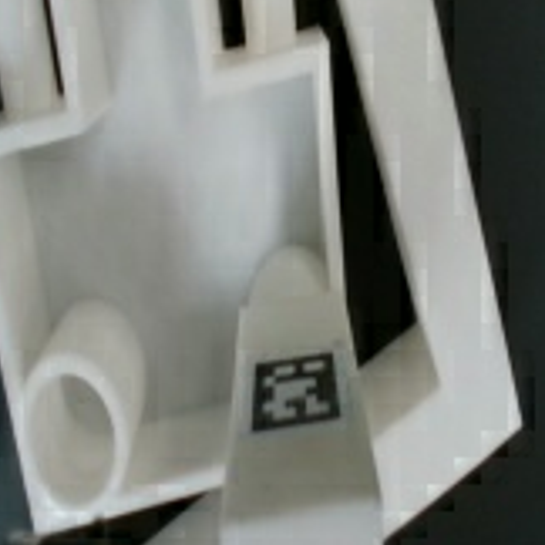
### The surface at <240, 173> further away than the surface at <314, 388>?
yes

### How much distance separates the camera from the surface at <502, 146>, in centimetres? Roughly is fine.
18

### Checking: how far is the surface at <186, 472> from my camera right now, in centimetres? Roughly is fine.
17

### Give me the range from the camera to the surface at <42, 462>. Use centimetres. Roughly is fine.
17

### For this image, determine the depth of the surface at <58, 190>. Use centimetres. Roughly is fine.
18

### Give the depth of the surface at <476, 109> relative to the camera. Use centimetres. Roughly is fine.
17

